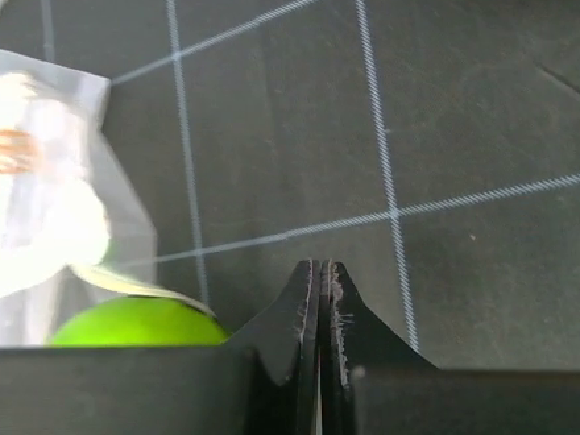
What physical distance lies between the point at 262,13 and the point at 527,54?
0.13m

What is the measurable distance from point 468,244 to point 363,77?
87mm

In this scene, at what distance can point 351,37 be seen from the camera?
0.23m

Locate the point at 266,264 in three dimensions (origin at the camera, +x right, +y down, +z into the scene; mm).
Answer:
(-11, 23, 251)

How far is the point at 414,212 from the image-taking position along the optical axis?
21.3cm

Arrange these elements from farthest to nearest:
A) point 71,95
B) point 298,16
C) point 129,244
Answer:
1. point 71,95
2. point 129,244
3. point 298,16

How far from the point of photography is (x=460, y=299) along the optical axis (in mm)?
202

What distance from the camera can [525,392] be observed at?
0.03m

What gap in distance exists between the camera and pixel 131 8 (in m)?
0.30

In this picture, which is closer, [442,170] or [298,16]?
[442,170]

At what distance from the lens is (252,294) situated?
25.5 cm

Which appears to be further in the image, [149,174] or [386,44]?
[149,174]

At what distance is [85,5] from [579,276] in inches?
12.28

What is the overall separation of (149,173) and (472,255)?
0.592 ft

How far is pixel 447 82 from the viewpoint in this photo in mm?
207

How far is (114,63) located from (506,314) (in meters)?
0.26

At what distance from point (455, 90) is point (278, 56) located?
8.9 cm

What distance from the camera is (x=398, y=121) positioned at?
0.715ft

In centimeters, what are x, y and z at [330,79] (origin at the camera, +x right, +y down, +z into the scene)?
(1.9, -6.3, 23.6)

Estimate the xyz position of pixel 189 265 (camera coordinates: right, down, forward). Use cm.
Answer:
(-5.2, 2.5, 27.6)

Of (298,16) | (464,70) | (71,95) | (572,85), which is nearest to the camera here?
(572,85)

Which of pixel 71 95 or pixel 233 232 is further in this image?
pixel 71 95

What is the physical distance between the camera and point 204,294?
270 millimetres
